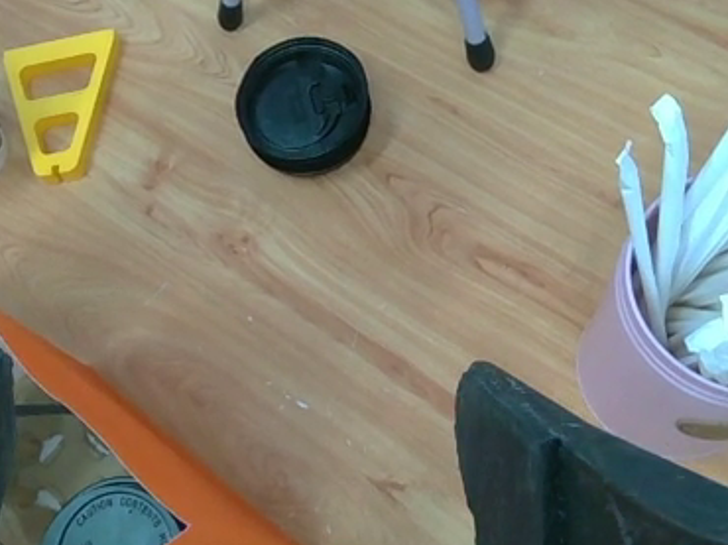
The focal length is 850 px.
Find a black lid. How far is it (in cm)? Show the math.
Pixel: (302, 99)
Endpoints: (303, 38), (303, 174)
Size in the image = 174 - 38 = 136 px
True size: about 9.8 cm
Distance = focal length * true size / size in the image = 850 * 9.8 / 136 = 61.2 cm
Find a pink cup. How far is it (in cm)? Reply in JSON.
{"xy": [660, 404], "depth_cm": 40.7}
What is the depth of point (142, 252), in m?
0.611
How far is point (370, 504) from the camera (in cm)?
51.4
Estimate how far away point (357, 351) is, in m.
0.552
